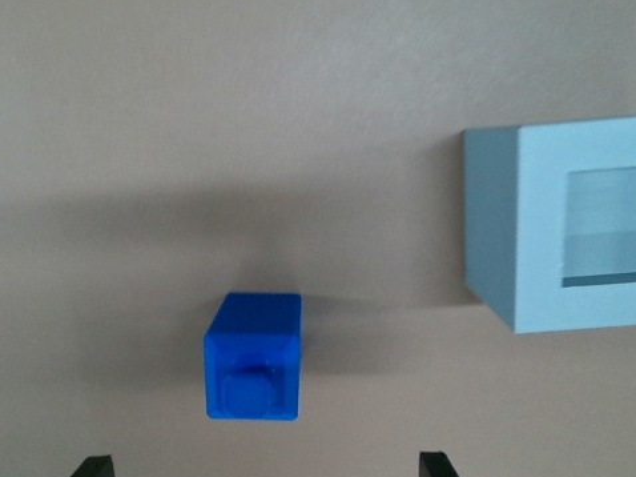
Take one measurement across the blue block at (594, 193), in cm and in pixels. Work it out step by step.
Actual span ≈ 8.8 cm
Endpoints: (589, 122), (604, 325)
Apparent span = √((604 - 589)² + (325 - 122)²) = 204 px
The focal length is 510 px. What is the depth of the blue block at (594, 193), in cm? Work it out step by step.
Distance from the camera = focal length × actual span / apparent span = 510 × 8.8 / 204 = 22.0 cm
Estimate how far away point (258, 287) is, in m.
0.307
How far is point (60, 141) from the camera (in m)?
0.286
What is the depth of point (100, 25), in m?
0.270
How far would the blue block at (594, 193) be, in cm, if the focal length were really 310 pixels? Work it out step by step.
Distance from the camera = focal length × actual span / apparent span = 310 × 8.8 / 204 = 13.4 cm
